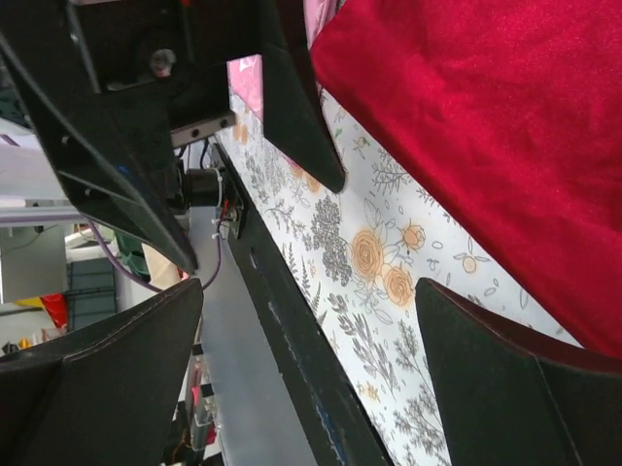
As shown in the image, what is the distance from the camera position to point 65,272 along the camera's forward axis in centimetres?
114.9

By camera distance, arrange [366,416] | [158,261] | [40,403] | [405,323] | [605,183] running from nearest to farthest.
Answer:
1. [40,403]
2. [605,183]
3. [405,323]
4. [366,416]
5. [158,261]

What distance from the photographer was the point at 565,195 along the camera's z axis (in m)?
0.167

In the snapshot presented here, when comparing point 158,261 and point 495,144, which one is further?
point 158,261

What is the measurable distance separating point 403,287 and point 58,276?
47.14 inches

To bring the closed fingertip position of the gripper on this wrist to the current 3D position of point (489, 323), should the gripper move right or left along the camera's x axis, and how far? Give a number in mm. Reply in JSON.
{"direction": "right", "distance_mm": 47}

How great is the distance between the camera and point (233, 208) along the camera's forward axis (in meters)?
0.593

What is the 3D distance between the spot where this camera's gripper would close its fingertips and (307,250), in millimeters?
241

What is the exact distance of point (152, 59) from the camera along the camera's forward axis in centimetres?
19.4

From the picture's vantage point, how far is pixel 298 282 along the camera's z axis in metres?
0.413

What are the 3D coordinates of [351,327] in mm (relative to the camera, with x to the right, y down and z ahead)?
(34, 77, 327)

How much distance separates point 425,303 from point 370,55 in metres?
0.211

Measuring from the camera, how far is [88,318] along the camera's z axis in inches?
100.48

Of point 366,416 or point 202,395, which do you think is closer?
point 366,416

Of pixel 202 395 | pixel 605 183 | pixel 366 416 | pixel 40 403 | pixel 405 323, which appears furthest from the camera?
pixel 202 395

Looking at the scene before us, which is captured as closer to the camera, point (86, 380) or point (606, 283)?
point (86, 380)

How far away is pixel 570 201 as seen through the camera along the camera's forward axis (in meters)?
0.165

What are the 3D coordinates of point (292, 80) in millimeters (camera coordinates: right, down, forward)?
(-10, -85, 206)

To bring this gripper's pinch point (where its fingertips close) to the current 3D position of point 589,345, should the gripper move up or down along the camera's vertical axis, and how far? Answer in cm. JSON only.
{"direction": "down", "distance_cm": 2.7}

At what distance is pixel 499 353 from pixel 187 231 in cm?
92.9

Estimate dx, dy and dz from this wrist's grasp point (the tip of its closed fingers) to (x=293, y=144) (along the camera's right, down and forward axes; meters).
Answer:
(-0.009, -0.075, 0.079)

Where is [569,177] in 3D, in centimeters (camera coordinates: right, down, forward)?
(11.3, -2.6, 16.5)

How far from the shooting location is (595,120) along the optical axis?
15.5cm

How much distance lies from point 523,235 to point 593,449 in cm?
14.2

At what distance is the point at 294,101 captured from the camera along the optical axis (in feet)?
0.692

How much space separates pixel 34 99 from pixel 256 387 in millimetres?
496

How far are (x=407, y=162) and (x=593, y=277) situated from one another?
0.416 ft
